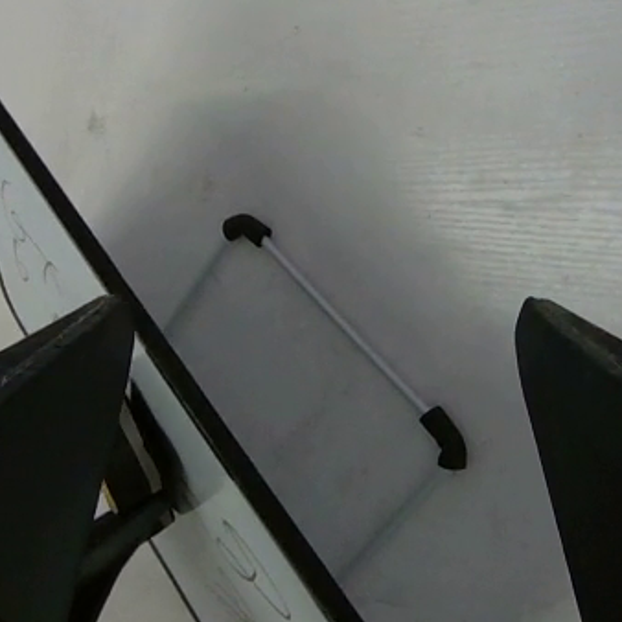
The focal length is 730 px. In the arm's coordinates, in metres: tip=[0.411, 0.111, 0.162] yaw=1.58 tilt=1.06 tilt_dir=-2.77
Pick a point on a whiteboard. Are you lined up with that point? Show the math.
Whiteboard: at (243, 567)
Going straight down, the gripper lands at: (530, 289)
Error right in the image ~ -0.047 m
Error up in the image ~ -0.077 m
Image right, in the arm's axes = (cos(yaw), sin(yaw)) = (cos(1.58), sin(1.58)) = (-0.009, 1.000)
Image up, in the arm's axes = (-sin(yaw), cos(yaw)) = (-1.000, -0.009)
Move = error right * image right + error up * image up = -0.047 * (-0.009, 1.000) + (-0.077) * (-1.000, -0.009) = (0.077, -0.046) m
New position = tip + move = (0.411, 0.111) + (0.077, -0.046) = (0.488, 0.065) m
Distance to move = sqrt(0.077**2 + (-0.046)**2) = 0.090 m
Lined up (within 0.02 m)? 0.090 >= 0.02, so no
